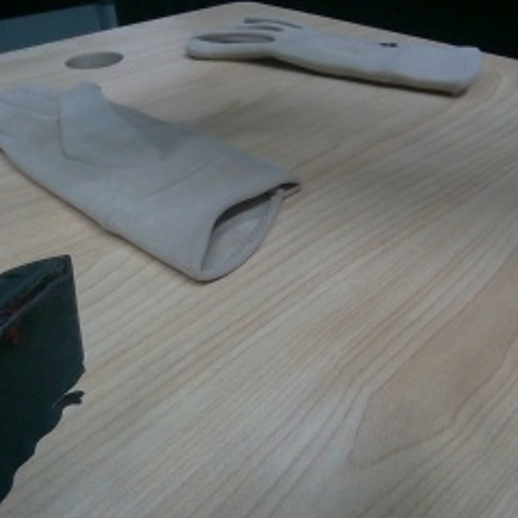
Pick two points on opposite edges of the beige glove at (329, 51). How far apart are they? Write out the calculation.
Physical size: about 23.4 cm
Opposite edges: (203, 34), (477, 73)
Size in the image = sqrt((477 - 203)^2 + (73 - 34)^2) = 277 px
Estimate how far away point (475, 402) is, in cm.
14.4
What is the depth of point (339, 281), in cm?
18.8
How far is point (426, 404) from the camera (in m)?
0.14
